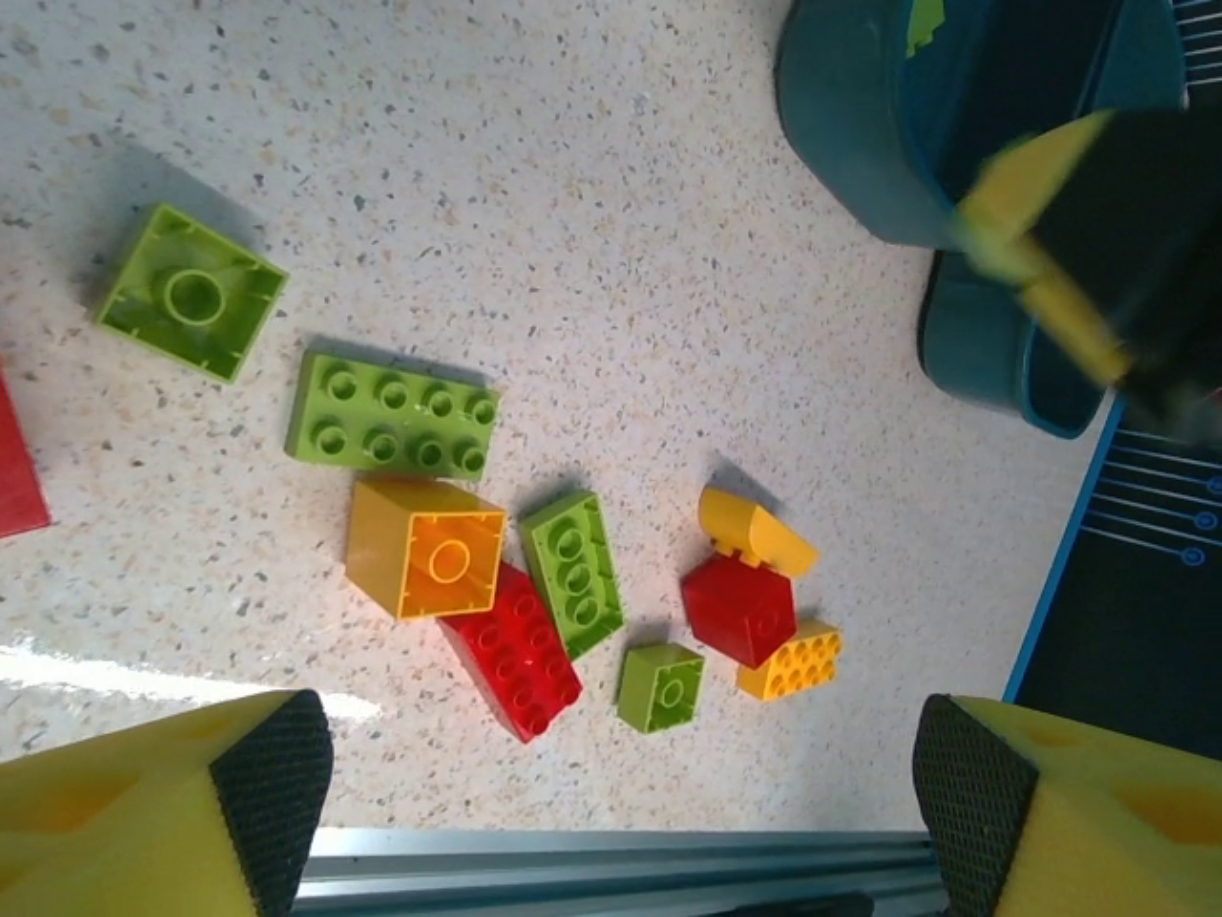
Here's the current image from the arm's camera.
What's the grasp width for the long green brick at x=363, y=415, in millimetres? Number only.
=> 30
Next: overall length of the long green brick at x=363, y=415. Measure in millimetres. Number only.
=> 64
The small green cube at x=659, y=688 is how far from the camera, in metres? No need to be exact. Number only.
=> 0.33
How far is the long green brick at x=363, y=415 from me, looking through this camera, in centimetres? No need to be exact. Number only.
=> 22
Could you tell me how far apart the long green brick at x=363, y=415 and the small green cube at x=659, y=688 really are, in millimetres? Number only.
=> 183
